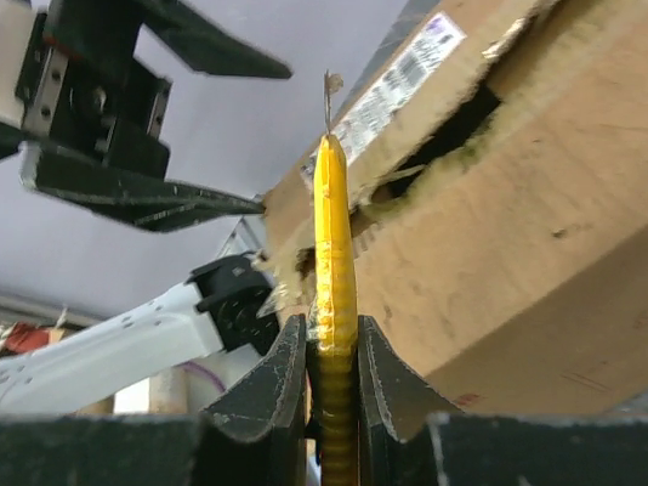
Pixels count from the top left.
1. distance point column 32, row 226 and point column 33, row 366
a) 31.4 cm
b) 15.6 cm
a
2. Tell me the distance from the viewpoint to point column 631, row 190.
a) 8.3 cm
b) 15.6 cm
b
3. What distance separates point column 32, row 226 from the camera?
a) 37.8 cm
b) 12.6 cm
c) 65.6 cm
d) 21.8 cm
c
